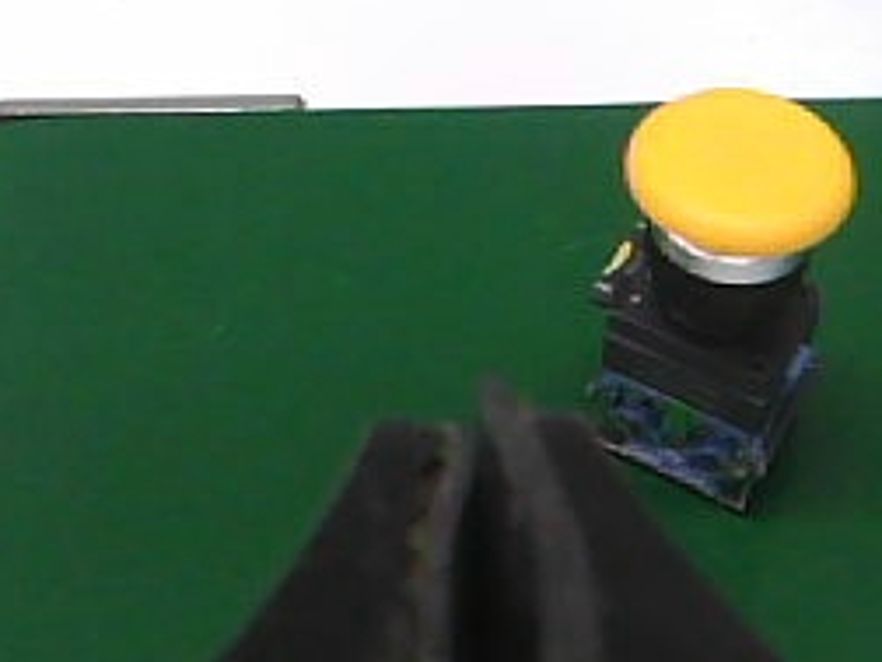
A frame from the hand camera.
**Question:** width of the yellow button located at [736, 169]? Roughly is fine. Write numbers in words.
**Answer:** Thirty-nine millimetres

